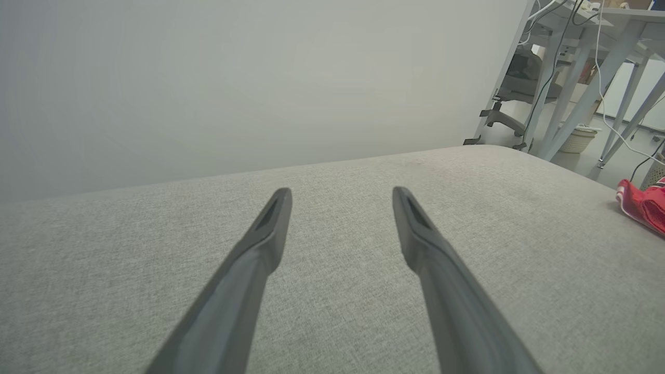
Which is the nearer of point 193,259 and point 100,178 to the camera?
point 193,259

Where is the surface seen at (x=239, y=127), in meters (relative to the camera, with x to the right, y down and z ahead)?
(-0.150, -0.083, 0.413)

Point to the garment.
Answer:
(644,204)

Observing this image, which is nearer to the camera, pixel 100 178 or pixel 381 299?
pixel 381 299

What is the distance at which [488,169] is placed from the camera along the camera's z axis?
14.74 inches

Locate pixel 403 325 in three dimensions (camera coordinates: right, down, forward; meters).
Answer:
(0.042, 0.087, 0.146)

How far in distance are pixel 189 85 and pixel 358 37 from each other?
0.289 meters

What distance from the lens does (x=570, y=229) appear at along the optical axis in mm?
260

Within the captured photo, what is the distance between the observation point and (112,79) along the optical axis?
301mm

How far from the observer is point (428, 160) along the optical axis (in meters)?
0.381

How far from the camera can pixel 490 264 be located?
198 mm

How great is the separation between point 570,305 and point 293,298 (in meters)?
0.199

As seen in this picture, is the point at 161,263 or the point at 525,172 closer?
the point at 161,263

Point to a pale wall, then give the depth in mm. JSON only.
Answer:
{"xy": [234, 78], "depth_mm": 375}

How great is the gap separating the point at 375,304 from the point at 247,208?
13.2 centimetres

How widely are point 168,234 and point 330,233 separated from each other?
0.122 meters

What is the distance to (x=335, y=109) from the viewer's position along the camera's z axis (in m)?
0.495

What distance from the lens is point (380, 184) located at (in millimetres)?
290

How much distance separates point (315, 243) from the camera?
193mm
